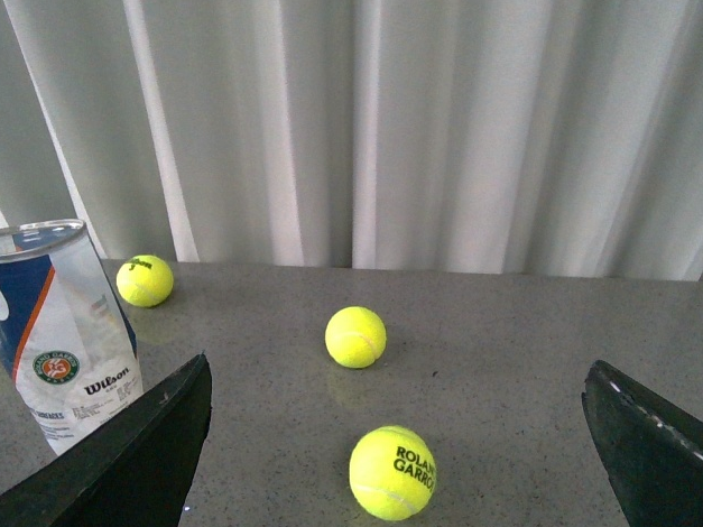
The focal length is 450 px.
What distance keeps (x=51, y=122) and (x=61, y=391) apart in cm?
46.4

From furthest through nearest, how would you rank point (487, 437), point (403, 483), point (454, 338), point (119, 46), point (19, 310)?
point (119, 46) → point (454, 338) → point (487, 437) → point (403, 483) → point (19, 310)

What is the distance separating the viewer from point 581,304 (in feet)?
2.04

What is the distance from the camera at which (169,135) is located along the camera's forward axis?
0.61 metres

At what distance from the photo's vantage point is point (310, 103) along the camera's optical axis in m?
0.59

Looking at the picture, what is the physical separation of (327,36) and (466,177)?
0.867 ft

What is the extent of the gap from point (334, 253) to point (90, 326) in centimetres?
46.1

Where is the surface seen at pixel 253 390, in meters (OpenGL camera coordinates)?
(-0.103, -0.135, -0.470)

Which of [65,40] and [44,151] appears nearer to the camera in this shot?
[65,40]

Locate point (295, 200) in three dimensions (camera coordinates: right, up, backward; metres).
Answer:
(-0.081, 0.092, -0.650)

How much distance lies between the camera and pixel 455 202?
2.179ft

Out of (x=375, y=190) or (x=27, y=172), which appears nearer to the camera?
(x=375, y=190)

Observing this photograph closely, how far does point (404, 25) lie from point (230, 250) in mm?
427

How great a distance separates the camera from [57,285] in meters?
0.28

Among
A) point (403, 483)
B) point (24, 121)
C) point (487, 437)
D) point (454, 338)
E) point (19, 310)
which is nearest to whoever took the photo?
point (19, 310)

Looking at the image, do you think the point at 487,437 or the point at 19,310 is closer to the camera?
the point at 19,310

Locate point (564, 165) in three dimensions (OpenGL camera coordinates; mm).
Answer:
(306, 141, -638)

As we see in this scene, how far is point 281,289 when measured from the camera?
2.142 ft

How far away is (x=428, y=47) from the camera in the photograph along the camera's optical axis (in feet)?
1.82

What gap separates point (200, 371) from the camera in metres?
0.09

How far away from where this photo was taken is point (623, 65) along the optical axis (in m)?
0.54

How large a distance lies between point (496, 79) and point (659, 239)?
0.37 m

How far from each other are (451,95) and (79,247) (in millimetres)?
483
